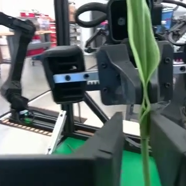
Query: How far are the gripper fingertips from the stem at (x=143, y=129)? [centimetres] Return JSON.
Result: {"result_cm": 1.0}
